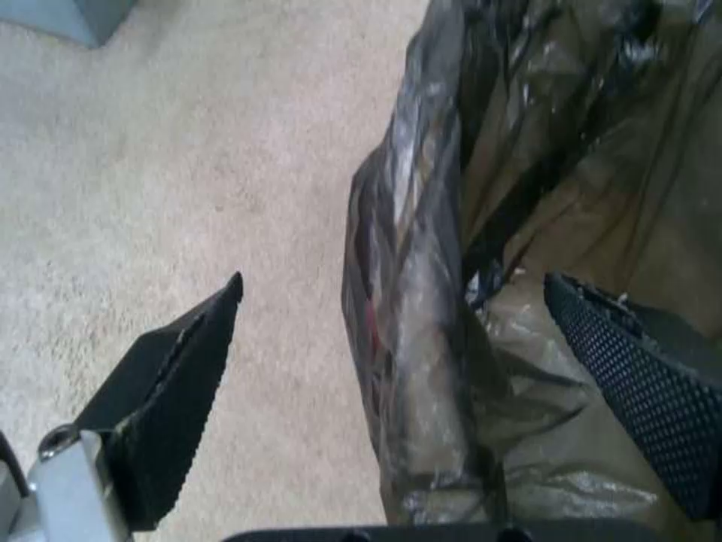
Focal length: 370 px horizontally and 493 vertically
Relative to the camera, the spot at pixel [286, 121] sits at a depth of forty-one centimetres.
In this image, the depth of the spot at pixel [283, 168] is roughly thirty-nine centimetres.
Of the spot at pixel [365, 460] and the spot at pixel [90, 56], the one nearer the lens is the spot at pixel [365, 460].
